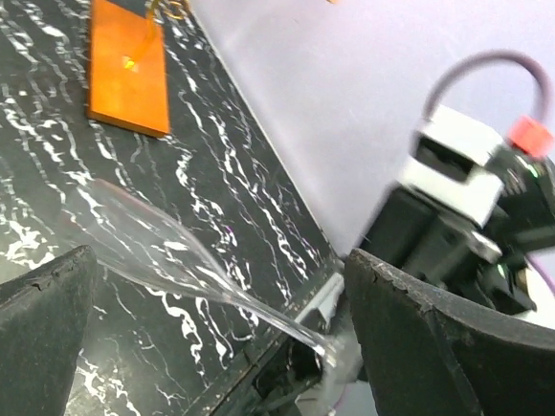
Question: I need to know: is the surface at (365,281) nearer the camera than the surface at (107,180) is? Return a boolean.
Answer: True

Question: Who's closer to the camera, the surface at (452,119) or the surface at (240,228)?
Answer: The surface at (452,119)

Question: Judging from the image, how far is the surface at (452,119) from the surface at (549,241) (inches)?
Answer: 5.7in

